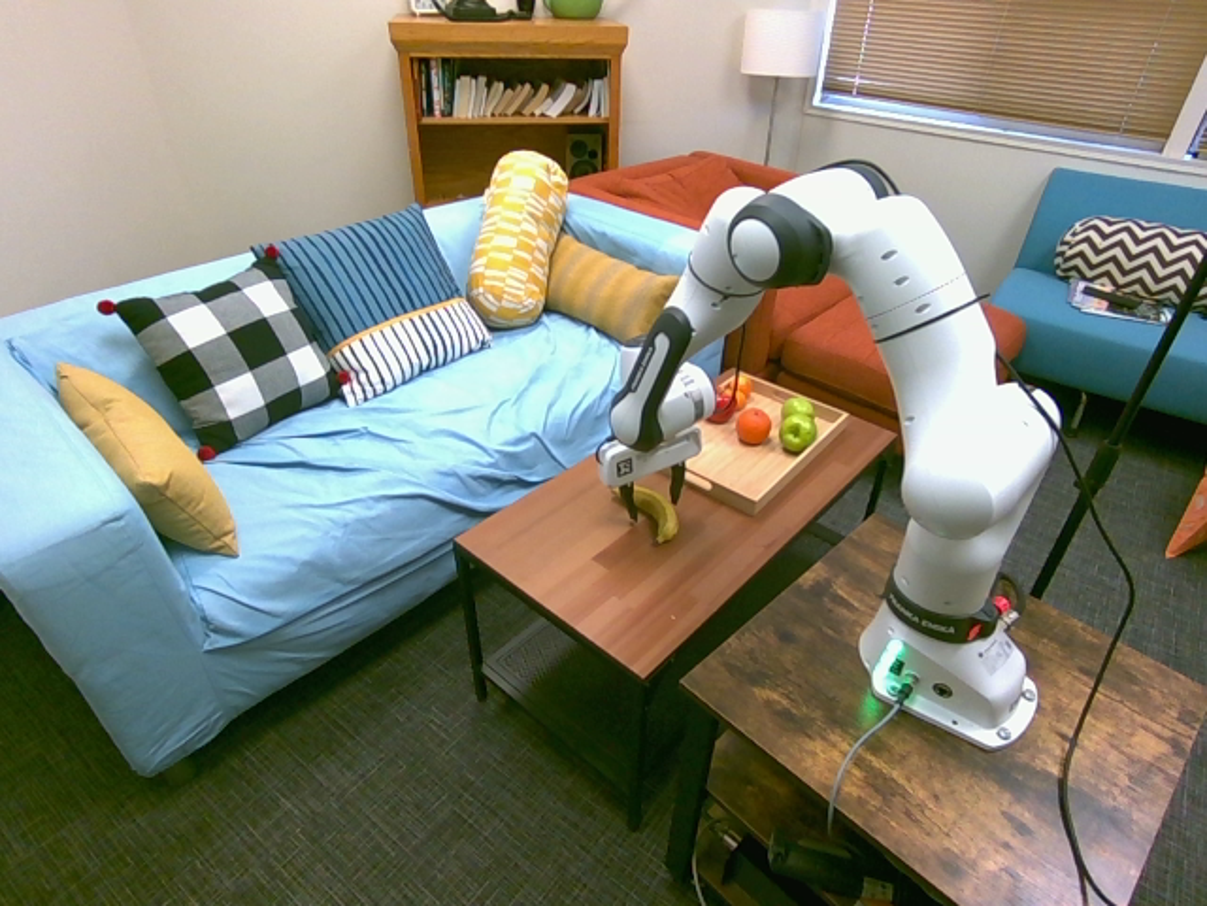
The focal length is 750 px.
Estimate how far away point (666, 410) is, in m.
1.12
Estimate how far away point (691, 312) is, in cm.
100.4
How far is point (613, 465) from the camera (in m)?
1.29
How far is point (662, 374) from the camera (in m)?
1.05
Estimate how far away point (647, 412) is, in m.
1.10
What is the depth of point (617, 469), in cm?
129.6
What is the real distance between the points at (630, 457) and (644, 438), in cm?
18.3
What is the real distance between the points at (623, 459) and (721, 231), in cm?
47.5
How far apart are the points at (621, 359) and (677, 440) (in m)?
0.20
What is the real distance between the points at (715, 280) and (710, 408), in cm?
26.5
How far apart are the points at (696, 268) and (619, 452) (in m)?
0.39
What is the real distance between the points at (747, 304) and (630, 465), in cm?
40.5
